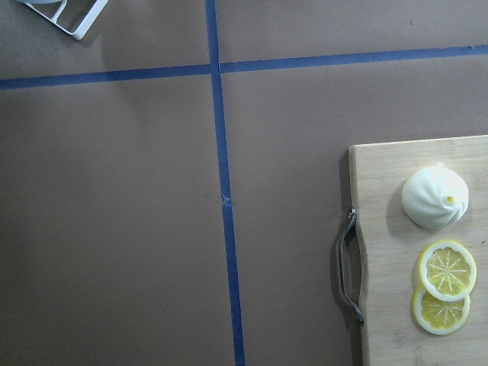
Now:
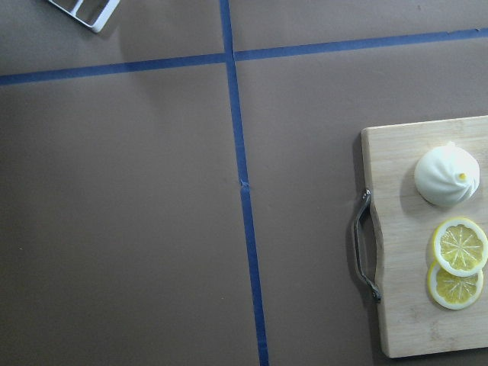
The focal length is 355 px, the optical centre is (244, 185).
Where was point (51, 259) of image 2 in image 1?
[25, 272]
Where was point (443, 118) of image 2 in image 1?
[433, 137]
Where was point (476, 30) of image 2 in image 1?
[469, 48]
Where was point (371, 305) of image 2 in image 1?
[354, 328]
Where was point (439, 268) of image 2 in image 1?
[425, 292]
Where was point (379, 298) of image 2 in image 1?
[362, 321]
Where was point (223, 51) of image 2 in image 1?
[208, 62]
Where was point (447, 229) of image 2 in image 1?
[434, 252]
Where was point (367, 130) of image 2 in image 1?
[354, 147]
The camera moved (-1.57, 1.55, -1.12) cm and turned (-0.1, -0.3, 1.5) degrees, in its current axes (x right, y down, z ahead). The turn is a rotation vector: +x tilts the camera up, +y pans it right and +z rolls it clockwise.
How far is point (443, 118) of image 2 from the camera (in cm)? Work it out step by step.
Match in image 1: (433, 137)
Lens distortion: small
Corrected for the turn = (433, 137) rotated by (0.1, 0.3, -1.5) degrees = (434, 131)
Parallax in y = 131 - 118 = 13 px
Pixels from centre = 131 - 185 = -54 px
Depth = (focal length * move down - pixels from centre * move ahead) / parallax = (355 * 1.55 - (-54) * (-1.12)) / 13 = (550.25 - 60.48) / 13 = 489.77 / 13 = 37.7 cm
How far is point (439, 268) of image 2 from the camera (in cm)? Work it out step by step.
Match in image 1: (425, 292)
Lens distortion: small
Corrected for the turn = (425, 292) rotated by (0.1, 0.3, -1.5) degrees = (430, 287)
Parallax in y = 287 - 268 = 19 px
Pixels from centre = 287 - 185 = 102 px
Depth = (focal length * move down - pixels from centre * move ahead) / parallax = (355 * 1.55 - 102 * (-1.12)) / 19 = (550.25 - (-114.24)) / 19 = 664.49 / 19 = 35.0 cm
